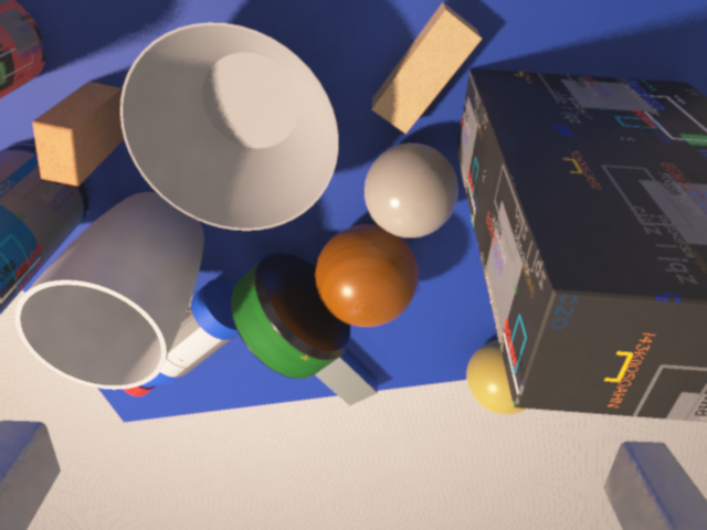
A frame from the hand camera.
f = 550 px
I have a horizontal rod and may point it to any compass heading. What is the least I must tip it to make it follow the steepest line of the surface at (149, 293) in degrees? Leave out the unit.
90
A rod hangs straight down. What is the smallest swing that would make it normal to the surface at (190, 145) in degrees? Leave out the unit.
61
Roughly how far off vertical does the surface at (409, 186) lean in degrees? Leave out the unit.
55
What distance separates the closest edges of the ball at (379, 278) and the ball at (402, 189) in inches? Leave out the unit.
0.2
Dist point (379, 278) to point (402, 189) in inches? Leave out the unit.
2.3
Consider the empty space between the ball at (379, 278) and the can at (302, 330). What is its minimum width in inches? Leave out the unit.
0.2
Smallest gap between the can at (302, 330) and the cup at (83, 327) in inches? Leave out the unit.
1.0
